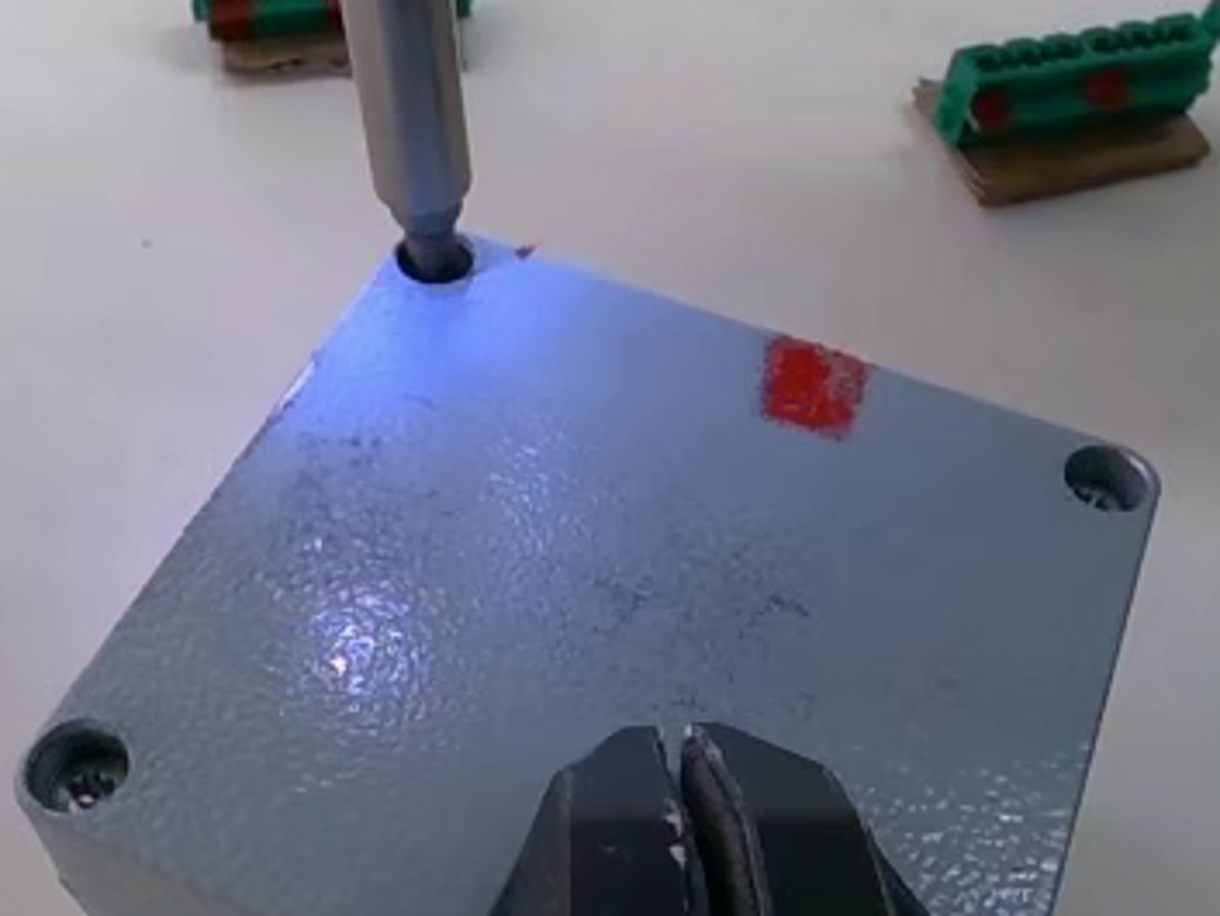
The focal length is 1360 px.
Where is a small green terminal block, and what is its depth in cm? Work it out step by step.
Location: (1138, 70)
Edges: (934, 106), (1210, 56)
Span in the image = sqrt((1210 - 934)^2 + (106 - 56)^2) = 280 px
Physical span ≈ 4.6 cm
Distance from the camera = focal length * physical span / span in the image = 1360 * 4.6 / 280 = 22.3 cm
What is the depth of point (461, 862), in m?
0.10
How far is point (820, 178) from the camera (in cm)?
23.8
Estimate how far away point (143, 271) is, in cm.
22.2
